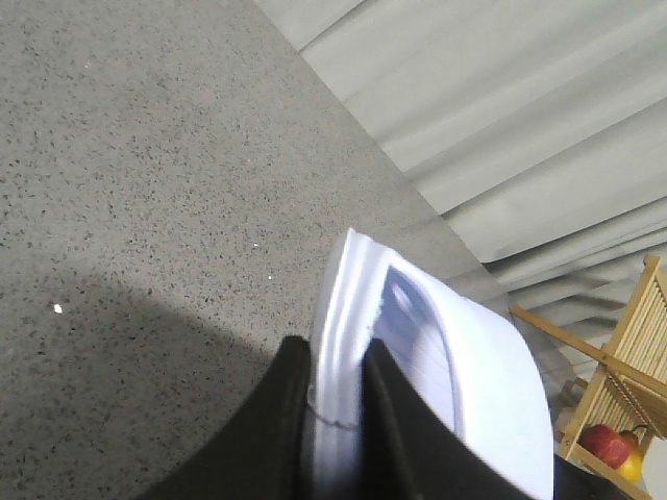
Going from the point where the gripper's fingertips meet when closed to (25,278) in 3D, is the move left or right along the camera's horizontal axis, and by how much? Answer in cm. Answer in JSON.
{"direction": "left", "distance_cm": 14.1}

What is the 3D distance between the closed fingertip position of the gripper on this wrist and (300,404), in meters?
0.030

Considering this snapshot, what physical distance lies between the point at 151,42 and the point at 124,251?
6.98 inches

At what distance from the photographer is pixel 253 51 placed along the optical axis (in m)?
0.515

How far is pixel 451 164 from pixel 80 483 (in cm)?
67.6

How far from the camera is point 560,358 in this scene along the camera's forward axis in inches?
49.95

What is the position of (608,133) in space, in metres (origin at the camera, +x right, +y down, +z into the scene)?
(0.417, -0.145, 0.789)

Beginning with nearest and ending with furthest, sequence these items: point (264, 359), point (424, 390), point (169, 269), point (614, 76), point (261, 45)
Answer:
1. point (424, 390)
2. point (169, 269)
3. point (264, 359)
4. point (261, 45)
5. point (614, 76)

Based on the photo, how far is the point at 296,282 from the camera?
16.71 inches

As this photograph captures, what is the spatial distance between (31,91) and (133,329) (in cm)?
14.0

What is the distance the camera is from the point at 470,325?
0.136 m

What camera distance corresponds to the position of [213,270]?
345mm

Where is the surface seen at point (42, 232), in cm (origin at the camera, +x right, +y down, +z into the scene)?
(-14.2, 0.2, 25.3)

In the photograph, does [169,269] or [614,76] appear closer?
[169,269]

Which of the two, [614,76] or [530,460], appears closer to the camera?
[530,460]

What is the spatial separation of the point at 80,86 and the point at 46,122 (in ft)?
0.133

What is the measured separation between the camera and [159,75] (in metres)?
0.376

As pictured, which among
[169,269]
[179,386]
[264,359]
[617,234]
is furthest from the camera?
[617,234]

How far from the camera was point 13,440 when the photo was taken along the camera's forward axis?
20.8cm

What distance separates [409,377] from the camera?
0.491ft

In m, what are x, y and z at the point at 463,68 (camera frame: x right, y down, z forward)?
(0.167, -0.208, 0.668)

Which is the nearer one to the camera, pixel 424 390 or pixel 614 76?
pixel 424 390

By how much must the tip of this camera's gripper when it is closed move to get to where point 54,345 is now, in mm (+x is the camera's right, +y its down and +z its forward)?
(-127, 20, 121)

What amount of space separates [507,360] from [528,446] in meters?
0.022

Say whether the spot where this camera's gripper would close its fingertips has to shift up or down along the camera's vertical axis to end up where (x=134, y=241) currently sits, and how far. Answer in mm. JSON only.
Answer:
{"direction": "up", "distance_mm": 26}

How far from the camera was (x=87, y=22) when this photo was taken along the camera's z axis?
0.334 meters
